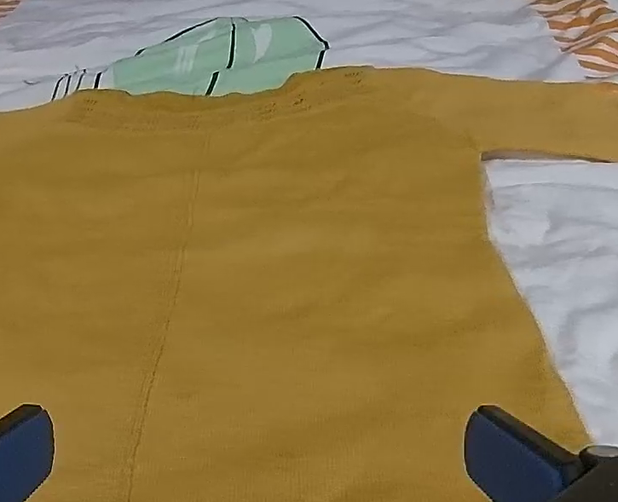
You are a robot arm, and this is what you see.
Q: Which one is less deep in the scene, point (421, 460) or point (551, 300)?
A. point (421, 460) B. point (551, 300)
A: A
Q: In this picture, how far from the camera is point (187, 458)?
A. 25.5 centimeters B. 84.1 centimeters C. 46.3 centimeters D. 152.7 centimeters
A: A
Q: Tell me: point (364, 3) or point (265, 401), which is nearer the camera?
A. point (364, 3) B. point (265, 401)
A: B
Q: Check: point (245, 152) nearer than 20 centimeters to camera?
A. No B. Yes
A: A
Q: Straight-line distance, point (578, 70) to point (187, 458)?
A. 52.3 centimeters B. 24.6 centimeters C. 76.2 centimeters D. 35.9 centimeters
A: A
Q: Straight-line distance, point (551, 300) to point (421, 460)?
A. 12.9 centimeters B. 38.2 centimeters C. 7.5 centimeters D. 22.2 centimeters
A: A
